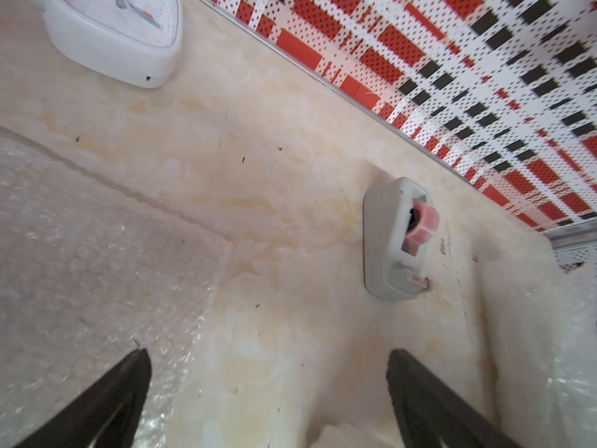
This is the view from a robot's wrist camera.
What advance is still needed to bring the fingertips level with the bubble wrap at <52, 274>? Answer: It's 58 millimeters.
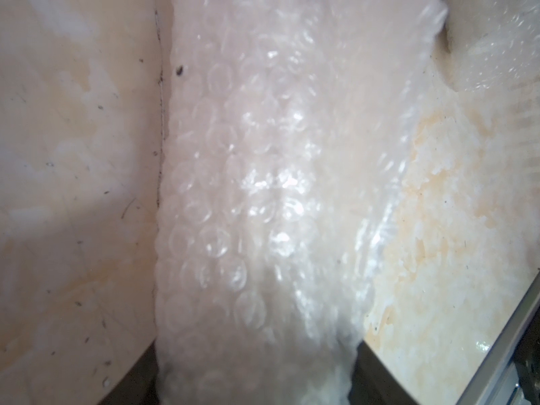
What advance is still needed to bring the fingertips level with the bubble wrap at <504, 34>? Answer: It's 165 millimeters.
